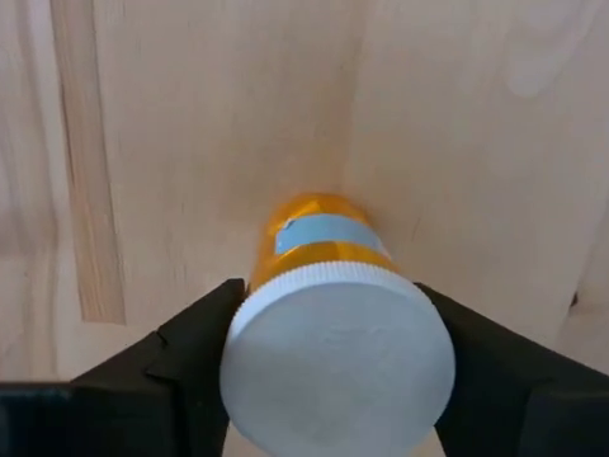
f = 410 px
Prompt: Tell me how far the end effector's fingertips are from the white cap.
Response: 4 centimeters

